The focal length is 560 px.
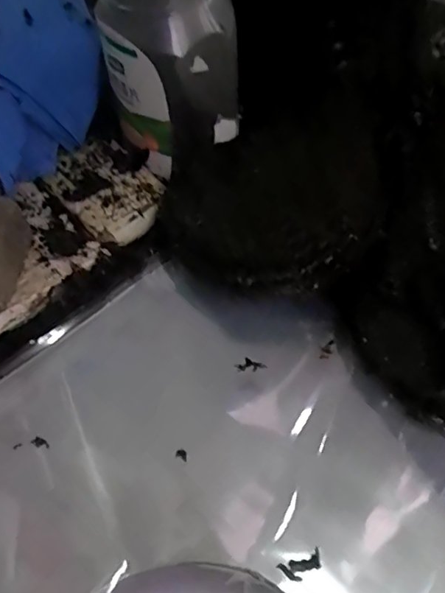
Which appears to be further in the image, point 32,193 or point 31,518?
point 32,193

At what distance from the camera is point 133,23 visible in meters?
0.518

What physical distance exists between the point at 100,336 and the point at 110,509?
0.506ft

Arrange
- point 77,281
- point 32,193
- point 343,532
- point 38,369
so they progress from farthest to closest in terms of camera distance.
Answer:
1. point 32,193
2. point 77,281
3. point 38,369
4. point 343,532

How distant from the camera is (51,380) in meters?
0.484

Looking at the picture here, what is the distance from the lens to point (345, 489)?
1.459 feet

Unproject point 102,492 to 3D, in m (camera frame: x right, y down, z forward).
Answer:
(-0.106, 0.173, 0.485)

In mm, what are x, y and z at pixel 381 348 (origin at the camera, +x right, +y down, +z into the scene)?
(128, 42, 451)

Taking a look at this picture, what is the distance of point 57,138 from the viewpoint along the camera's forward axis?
61.0 centimetres

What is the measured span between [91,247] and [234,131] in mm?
196

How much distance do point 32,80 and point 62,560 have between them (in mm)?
467

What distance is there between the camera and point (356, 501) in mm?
443

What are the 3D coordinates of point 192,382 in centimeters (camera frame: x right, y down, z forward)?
(-2.7, 7.9, 50.8)

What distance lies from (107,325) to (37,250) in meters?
0.111

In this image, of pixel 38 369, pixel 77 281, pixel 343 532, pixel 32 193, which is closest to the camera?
pixel 343 532

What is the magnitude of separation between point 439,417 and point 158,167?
1.222ft

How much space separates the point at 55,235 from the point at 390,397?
358 mm

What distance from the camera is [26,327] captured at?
20.32 inches

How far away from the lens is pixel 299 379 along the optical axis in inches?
19.83

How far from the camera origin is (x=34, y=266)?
545mm

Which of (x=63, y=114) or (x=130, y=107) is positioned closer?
(x=130, y=107)

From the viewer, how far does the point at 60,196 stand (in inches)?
23.21

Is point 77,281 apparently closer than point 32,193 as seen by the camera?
Yes
